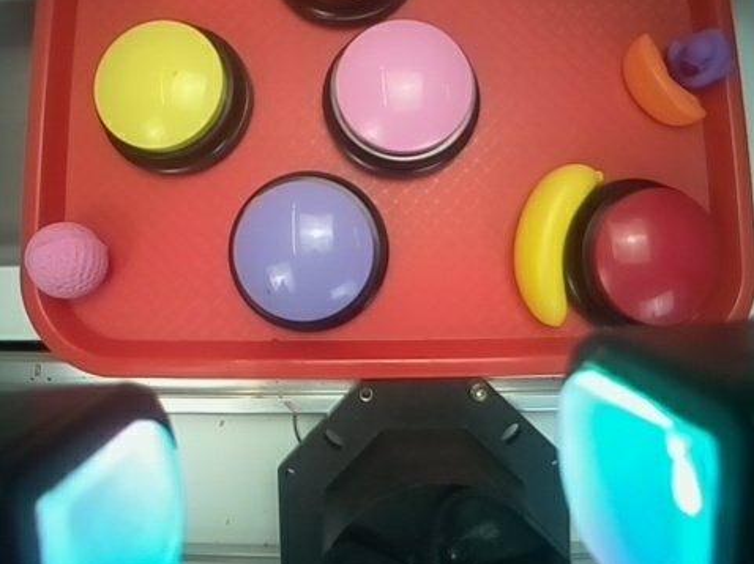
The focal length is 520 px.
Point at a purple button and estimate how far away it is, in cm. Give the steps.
Location: (308, 249)
Edges: (231, 252), (384, 252)
Apparent size = 384 - 231 = 153 px
Physical size: about 7.6 cm
Distance = focal length * physical size / apparent size = 520 * 7.6 / 153 = 25.8 cm
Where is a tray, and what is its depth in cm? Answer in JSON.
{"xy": [529, 16], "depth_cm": 30.4}
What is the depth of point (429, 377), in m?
0.27
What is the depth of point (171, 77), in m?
0.26
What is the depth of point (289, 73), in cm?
29.8
